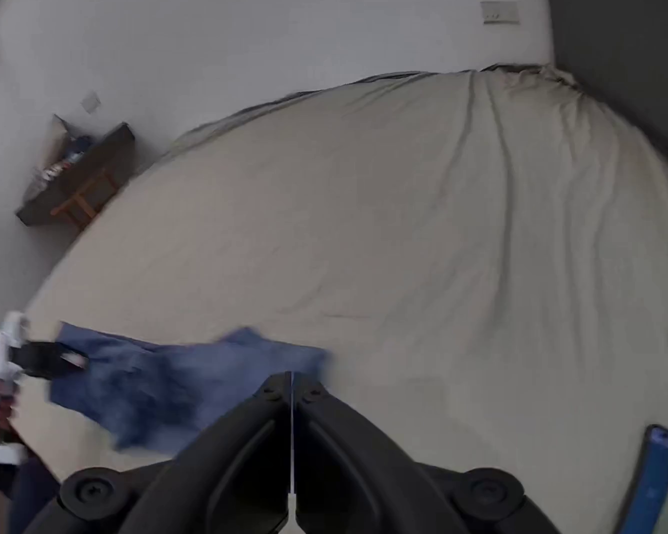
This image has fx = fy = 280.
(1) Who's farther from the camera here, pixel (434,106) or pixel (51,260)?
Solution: pixel (51,260)
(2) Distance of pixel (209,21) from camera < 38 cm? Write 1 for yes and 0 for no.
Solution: 0
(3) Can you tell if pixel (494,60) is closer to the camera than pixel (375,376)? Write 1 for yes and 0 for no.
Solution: 0
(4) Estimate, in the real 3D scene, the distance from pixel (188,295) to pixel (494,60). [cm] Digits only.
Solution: 140.0
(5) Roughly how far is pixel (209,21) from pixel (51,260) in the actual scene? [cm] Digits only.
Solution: 200.0
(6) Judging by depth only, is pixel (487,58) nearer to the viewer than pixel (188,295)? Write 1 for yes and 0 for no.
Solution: 0
